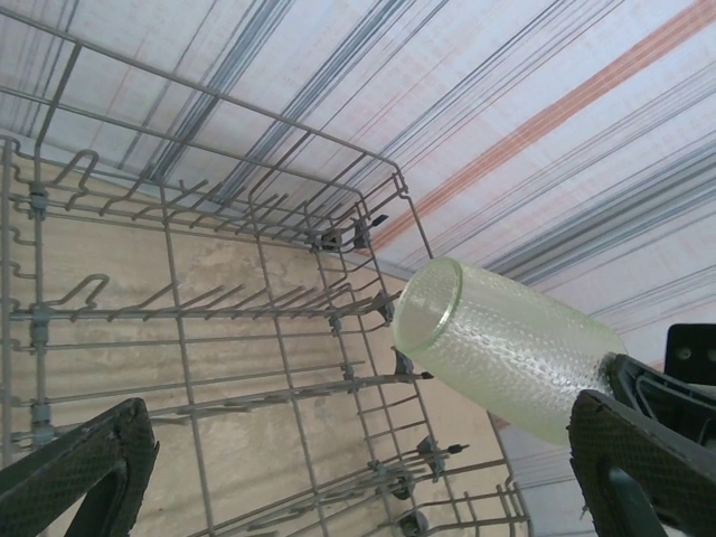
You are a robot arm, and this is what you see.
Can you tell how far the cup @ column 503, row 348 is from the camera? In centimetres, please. 22.0 cm
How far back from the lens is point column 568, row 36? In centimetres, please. 44.8 cm
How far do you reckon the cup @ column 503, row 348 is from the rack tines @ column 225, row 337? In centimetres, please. 32.5 cm
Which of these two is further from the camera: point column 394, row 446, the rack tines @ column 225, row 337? Point column 394, row 446
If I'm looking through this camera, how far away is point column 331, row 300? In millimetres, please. 595 mm
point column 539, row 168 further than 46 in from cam Nope
